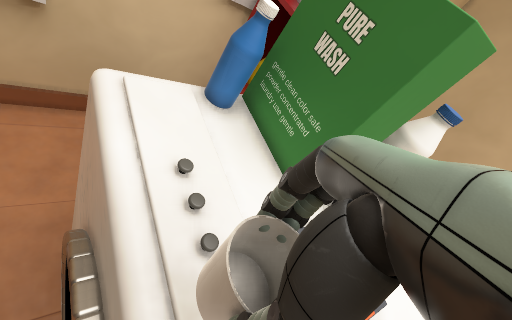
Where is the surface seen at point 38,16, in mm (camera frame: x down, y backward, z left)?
(-559, -993, 847)

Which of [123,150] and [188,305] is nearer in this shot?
[188,305]

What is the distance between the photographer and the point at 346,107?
0.412m

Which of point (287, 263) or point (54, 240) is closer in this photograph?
point (287, 263)

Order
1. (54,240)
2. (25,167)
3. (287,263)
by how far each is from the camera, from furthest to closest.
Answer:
1. (25,167)
2. (54,240)
3. (287,263)

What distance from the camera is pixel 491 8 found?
1818 mm

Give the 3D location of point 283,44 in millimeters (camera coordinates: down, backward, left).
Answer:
(-235, -519, -56)

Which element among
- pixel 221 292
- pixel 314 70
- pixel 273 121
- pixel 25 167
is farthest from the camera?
pixel 25 167

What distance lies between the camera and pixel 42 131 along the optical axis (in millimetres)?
1204

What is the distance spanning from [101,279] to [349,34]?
1.732ft

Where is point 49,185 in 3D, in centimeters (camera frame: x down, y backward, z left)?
(10.8, -108.0, 87.5)

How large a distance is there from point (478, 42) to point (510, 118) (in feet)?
6.697

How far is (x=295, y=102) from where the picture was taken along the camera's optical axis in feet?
1.628

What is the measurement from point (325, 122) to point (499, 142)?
82.09 inches

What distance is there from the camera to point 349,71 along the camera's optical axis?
407 mm

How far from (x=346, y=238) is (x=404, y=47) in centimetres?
35.8

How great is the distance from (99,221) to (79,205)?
1.027ft

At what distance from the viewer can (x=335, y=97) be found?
0.427 m

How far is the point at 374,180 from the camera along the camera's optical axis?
91 millimetres

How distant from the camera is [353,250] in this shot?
0.272 feet

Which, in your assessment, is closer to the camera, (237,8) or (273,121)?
(273,121)

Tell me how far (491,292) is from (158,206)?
1.094 ft

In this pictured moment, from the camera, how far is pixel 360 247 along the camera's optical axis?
0.275 feet
